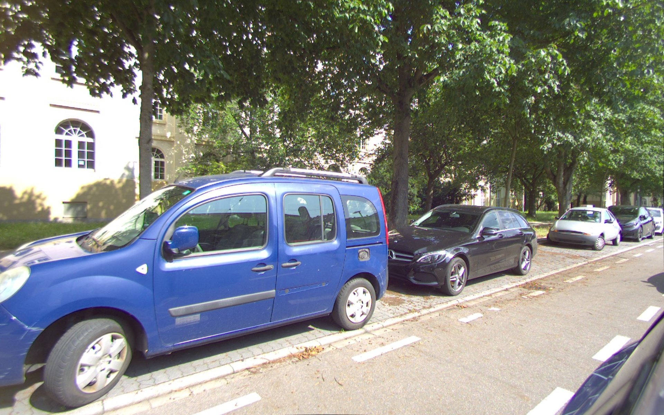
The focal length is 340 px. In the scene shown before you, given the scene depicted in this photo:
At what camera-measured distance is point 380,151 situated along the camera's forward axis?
21.2 meters

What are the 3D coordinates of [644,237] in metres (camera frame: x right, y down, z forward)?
(15.19, 1.55, 16.45)

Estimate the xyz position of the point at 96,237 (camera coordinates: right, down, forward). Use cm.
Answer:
(-211, 30, 314)

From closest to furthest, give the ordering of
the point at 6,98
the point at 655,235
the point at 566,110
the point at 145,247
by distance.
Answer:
the point at 145,247, the point at 566,110, the point at 6,98, the point at 655,235

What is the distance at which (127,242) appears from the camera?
279cm

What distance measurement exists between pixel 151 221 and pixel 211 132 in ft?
65.2

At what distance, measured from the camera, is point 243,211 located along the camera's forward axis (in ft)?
14.7

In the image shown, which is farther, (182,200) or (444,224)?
(444,224)

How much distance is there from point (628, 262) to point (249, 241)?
1066cm

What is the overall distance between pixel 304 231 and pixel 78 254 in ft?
8.31

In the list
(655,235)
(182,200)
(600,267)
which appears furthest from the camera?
(655,235)

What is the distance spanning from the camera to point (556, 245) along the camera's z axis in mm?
12339

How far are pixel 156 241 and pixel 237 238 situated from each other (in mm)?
1612

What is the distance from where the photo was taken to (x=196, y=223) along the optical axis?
301cm

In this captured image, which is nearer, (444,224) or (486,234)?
(486,234)

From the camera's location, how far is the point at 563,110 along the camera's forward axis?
35.3 ft

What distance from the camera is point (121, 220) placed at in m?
3.95

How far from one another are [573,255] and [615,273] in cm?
269

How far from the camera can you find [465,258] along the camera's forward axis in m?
6.10

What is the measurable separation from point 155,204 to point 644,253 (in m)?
14.2

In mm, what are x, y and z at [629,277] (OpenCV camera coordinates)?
(6409, 1519, 7283)

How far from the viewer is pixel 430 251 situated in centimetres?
573
